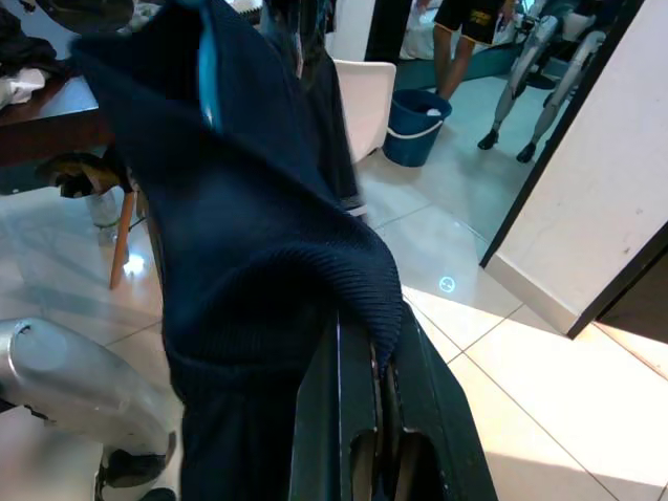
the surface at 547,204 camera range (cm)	115.8
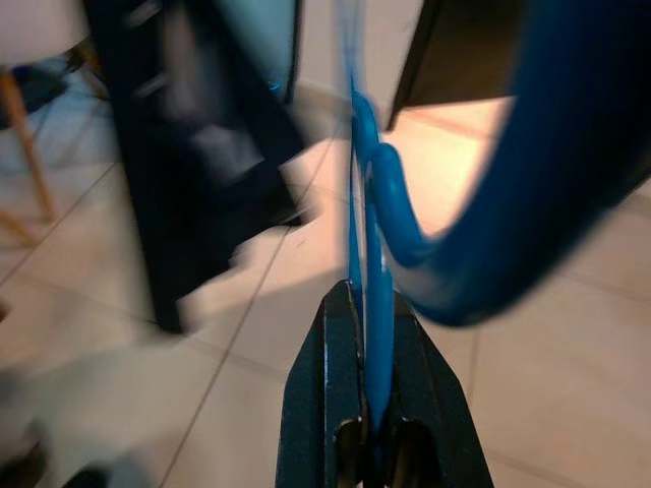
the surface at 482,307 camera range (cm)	6.0
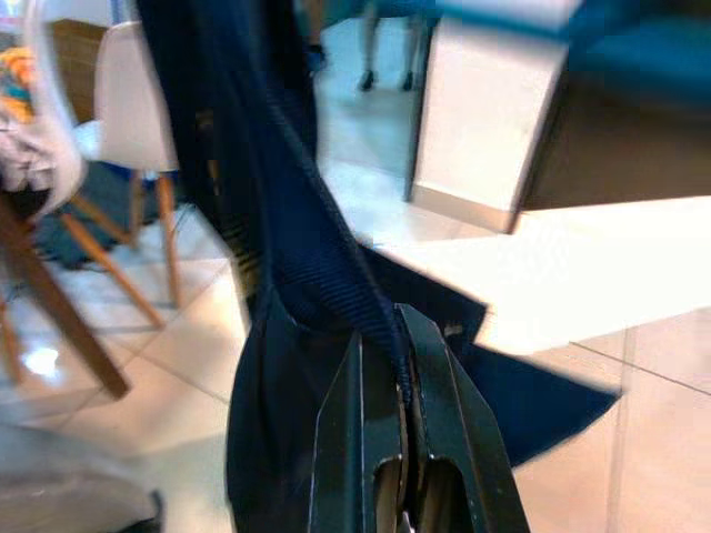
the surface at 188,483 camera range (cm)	85.4
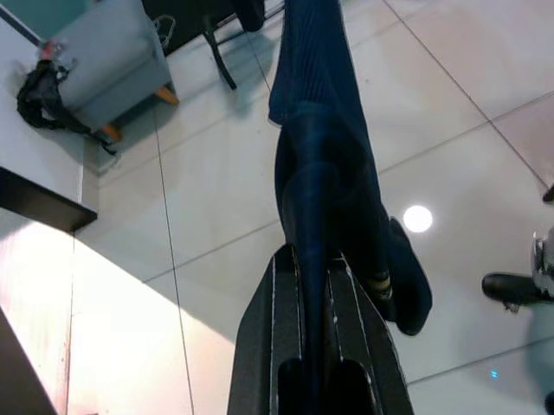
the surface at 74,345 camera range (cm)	114.0
